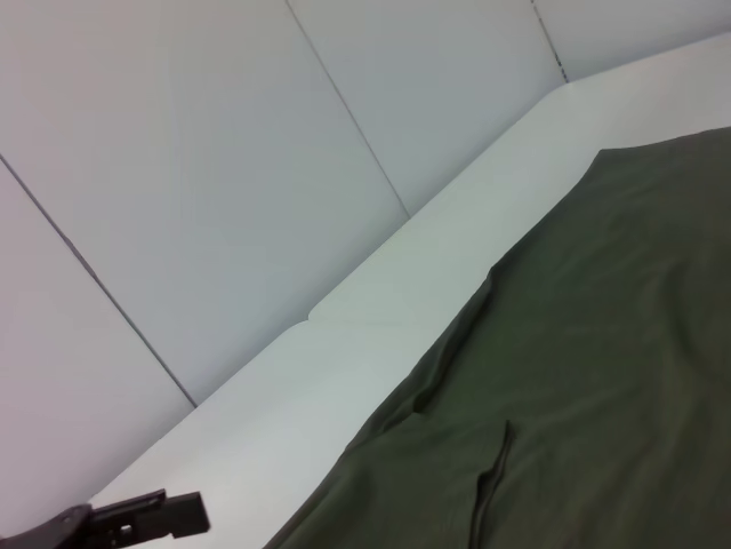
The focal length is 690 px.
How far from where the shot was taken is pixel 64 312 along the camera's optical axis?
733mm

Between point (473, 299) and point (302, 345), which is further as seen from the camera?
point (302, 345)

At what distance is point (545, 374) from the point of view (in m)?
0.475

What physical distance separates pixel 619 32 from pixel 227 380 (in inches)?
28.95

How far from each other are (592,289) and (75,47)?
56.6 centimetres

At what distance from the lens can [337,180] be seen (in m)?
0.924

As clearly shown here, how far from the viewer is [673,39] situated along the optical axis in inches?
37.77

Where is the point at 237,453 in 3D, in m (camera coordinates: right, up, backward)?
(-0.125, -0.163, -0.644)

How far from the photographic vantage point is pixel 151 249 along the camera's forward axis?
2.565 feet

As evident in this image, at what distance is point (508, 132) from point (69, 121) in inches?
25.01

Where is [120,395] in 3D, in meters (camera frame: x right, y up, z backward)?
(-0.279, -0.130, -0.775)

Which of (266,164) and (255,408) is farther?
(266,164)

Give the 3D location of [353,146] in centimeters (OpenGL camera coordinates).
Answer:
(-2.5, 17.7, -93.5)

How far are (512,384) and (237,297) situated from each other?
1.476 ft

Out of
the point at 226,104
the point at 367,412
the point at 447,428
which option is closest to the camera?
the point at 447,428

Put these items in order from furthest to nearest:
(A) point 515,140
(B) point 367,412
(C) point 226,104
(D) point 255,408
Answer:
(A) point 515,140, (C) point 226,104, (D) point 255,408, (B) point 367,412

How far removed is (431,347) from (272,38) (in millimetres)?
479

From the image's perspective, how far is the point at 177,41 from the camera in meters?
0.784

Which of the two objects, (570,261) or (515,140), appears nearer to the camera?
(570,261)

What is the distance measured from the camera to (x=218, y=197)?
82.5cm

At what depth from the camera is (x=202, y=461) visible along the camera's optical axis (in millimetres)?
671

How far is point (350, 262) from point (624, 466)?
0.611 meters

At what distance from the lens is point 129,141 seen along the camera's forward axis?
0.759 meters
